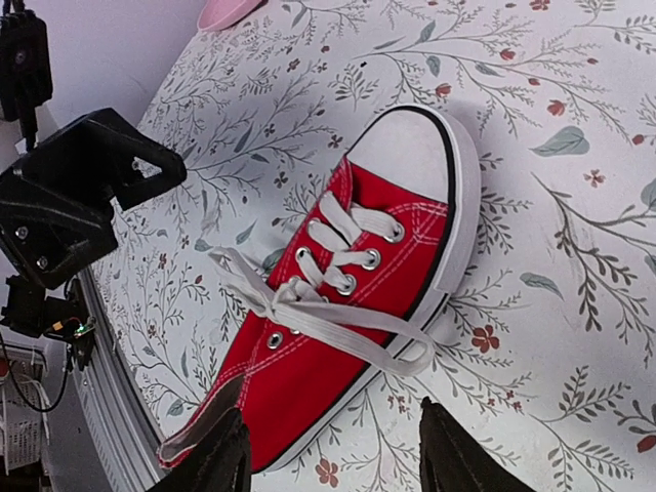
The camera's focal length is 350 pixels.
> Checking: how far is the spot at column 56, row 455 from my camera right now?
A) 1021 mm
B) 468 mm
B)
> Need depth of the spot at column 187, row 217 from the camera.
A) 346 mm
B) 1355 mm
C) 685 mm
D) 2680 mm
A)
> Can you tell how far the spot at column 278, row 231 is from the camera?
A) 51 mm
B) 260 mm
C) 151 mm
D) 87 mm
B)
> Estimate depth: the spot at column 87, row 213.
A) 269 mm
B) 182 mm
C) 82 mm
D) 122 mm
D)
